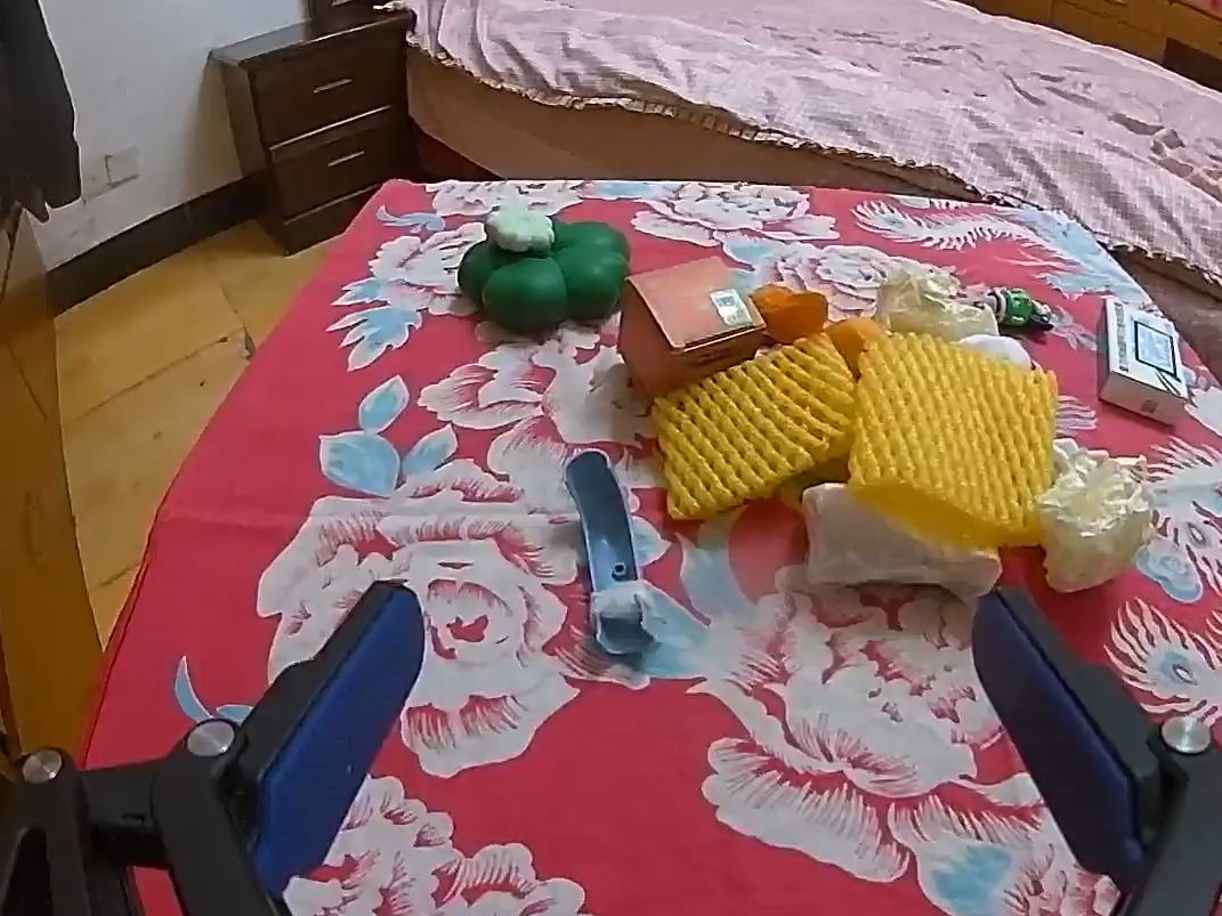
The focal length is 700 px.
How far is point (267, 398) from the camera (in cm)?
30.0
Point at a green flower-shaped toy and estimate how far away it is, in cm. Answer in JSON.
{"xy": [536, 274], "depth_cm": 34.2}
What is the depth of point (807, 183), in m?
0.932
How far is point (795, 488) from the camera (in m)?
0.272
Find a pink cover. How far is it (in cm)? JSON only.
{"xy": [1094, 155], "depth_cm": 76.6}
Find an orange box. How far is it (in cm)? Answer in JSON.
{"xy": [688, 325], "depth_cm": 27.5}
